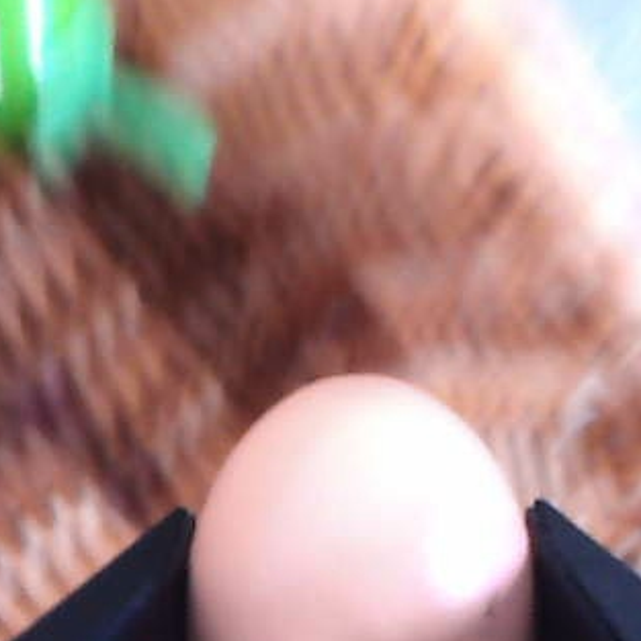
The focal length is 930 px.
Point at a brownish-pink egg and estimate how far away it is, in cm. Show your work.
Position in the image: (359, 574)
Opposite edges: (191, 587), (529, 587)
Size in pixels = 529 - 191 = 338 px
True size ≈ 3.8 cm
Distance = focal length × true size / size in pixels = 930 × 3.8 / 338 = 10.5 cm
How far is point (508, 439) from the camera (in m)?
0.154
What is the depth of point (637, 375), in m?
0.135
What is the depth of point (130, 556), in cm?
10.9
